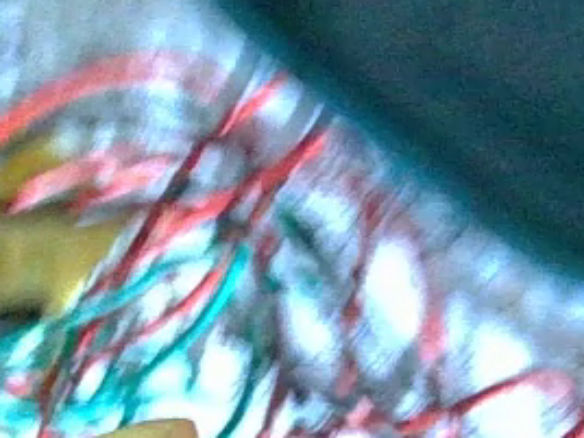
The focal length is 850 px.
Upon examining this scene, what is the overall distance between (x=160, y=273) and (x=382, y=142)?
0.092 meters

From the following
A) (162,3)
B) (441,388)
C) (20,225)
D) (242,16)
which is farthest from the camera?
(162,3)

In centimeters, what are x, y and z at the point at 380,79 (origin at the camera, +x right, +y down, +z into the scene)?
(2.4, -3.9, 23.3)

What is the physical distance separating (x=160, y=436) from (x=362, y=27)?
169 millimetres

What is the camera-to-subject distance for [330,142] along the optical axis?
0.786ft

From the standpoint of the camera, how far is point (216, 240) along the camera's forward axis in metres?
0.242

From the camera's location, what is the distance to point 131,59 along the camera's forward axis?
257mm

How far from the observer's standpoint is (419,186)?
6.64 inches

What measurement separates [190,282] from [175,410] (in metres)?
0.036

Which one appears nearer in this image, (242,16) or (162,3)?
(242,16)

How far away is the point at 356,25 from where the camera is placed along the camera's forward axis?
0.236 meters

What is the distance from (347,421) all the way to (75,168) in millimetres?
97

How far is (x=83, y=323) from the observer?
0.225m

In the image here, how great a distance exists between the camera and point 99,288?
225mm

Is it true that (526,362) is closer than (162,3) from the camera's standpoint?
Yes

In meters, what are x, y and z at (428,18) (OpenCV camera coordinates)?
(0.038, -0.056, 0.230)

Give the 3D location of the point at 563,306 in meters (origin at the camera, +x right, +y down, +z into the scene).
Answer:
(0.071, 0.023, 0.220)

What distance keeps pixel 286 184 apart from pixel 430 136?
43 mm

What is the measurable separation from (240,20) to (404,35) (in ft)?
0.220

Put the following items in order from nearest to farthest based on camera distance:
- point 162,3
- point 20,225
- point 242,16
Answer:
point 242,16 < point 20,225 < point 162,3

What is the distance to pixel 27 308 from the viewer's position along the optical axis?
0.678 feet

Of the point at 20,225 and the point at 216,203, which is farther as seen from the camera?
the point at 216,203

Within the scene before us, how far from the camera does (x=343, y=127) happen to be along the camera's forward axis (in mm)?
172
